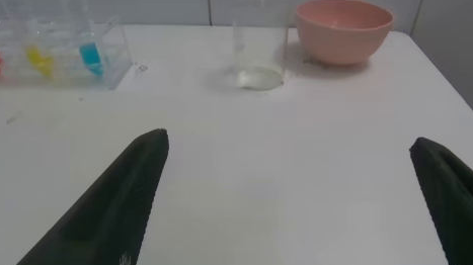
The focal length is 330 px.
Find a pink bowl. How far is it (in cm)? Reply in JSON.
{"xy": [343, 41], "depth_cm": 45.4}
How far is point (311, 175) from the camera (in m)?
0.333
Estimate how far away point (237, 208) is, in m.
0.299
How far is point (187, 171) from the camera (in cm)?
33.4
